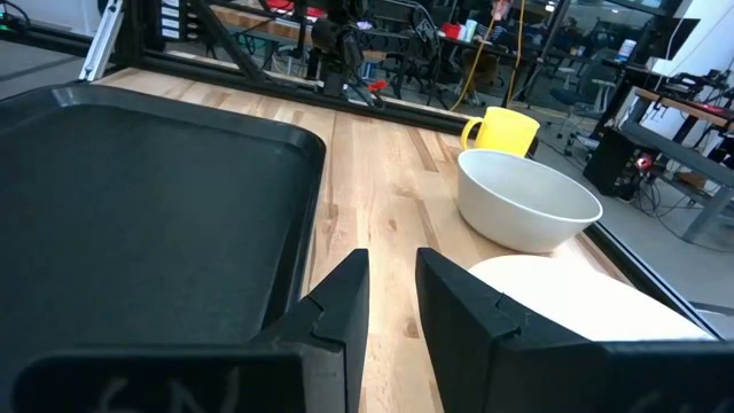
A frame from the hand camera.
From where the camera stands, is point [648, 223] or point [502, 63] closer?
Point [648, 223].
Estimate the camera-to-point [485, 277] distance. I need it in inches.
About 13.1 inches from the camera.
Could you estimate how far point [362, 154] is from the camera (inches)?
Approximately 22.1 inches.
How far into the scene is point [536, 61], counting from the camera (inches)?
167.8 inches from the camera.
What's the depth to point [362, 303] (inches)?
3.2 inches or so.
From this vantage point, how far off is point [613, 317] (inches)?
Estimated at 13.4 inches.
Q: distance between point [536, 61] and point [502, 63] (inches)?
Roughly 14.5 inches.
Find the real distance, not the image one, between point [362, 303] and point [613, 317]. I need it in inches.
About 14.0 inches.
